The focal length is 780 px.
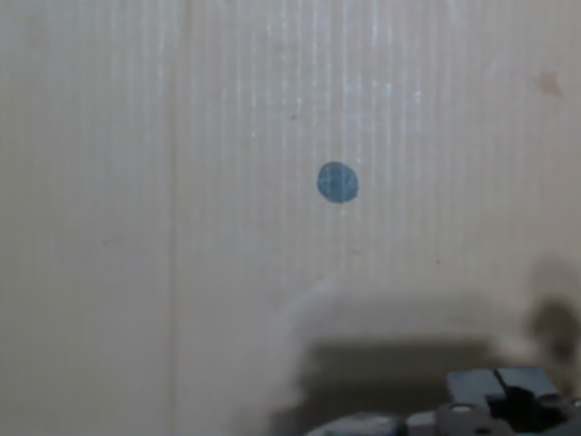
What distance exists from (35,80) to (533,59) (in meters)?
0.257

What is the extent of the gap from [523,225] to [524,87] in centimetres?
7.3

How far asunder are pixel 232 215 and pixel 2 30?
0.484 feet

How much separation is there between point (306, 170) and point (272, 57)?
0.061 metres

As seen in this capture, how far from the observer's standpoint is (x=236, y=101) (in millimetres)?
410

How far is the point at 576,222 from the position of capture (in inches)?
15.99

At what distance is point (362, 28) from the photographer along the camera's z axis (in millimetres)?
408

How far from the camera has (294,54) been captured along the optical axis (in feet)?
1.342

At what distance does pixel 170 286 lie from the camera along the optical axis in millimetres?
412

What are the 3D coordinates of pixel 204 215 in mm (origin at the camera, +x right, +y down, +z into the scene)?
(-44, -1, 411)

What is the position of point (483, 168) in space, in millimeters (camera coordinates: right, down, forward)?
(102, -26, 407)

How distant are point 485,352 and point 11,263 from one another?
24.9 cm

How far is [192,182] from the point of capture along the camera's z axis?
411 mm

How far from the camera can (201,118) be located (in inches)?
16.18

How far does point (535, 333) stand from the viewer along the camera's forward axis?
40.7cm

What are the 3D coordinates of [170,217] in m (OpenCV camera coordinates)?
(-0.062, 0.000, 0.412)

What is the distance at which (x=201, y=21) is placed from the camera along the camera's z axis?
41.0cm

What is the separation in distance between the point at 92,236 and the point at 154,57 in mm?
97
